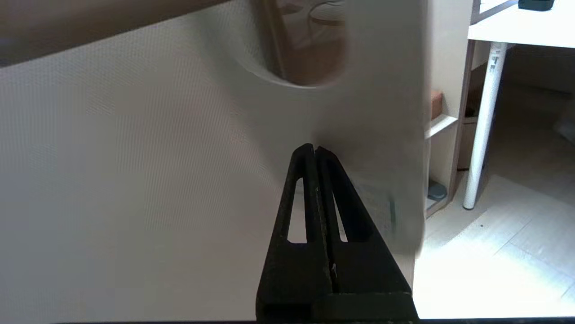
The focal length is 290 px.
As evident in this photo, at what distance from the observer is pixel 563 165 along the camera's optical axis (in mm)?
1273

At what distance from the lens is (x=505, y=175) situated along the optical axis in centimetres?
130.9

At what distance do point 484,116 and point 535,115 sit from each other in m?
0.932

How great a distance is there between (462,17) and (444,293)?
87.1 centimetres

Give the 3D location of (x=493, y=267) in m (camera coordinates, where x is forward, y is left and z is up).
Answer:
(1.010, -0.721, -0.345)

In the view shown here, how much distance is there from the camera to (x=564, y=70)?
163.8 centimetres

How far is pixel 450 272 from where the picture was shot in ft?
3.388

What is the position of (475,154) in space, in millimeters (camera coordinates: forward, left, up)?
(1061, -692, 51)

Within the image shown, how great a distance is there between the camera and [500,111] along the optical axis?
1.662 meters

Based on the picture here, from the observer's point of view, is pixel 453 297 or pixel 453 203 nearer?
pixel 453 297

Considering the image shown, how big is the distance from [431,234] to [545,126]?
95.7 cm

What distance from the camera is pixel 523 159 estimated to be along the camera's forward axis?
4.455ft

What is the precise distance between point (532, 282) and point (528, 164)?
0.618 meters

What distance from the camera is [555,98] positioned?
5.388ft

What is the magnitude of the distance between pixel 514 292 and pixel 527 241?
0.222 metres

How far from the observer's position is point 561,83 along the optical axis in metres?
1.674

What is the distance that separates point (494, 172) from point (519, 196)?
167 millimetres

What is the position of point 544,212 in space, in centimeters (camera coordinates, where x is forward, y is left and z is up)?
(112.4, -100.3, -16.9)

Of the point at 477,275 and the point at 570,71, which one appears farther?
the point at 570,71

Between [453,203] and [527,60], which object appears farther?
[527,60]

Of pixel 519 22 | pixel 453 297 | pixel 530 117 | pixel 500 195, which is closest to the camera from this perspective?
pixel 519 22

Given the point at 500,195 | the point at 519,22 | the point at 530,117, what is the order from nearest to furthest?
the point at 519,22
the point at 500,195
the point at 530,117

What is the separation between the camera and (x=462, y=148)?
1.314 meters
